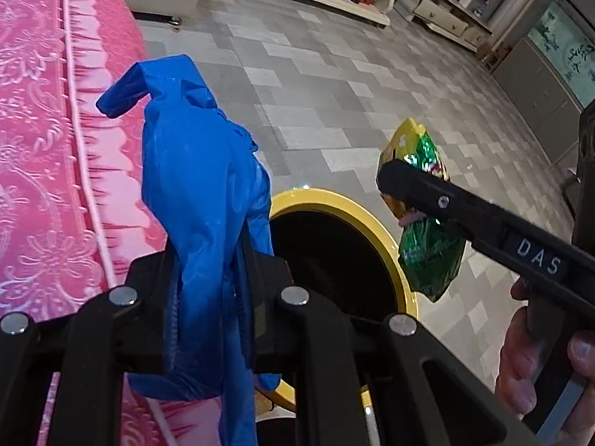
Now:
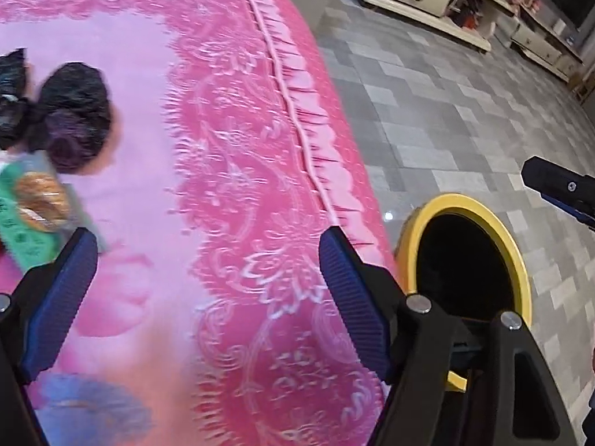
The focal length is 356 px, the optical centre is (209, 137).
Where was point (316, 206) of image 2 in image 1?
[80, 226]
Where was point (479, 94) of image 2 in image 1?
[376, 69]
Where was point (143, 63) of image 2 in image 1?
out of view
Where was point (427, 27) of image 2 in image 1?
[318, 5]
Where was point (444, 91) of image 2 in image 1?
[337, 67]
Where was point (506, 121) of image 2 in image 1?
[406, 94]
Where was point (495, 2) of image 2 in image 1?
out of view
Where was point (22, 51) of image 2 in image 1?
out of view
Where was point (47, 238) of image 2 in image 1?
out of view
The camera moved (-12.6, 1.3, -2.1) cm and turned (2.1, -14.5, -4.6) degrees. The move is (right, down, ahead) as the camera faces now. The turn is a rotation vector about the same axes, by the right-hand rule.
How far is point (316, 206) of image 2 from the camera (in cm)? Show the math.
In image 1: (80, 226)
Lens distortion: too large to triangulate
Depth ~ 28.3 cm
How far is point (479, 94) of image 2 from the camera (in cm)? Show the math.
In image 1: (376, 69)
Lens distortion: too large to triangulate
Depth ~ 162.1 cm
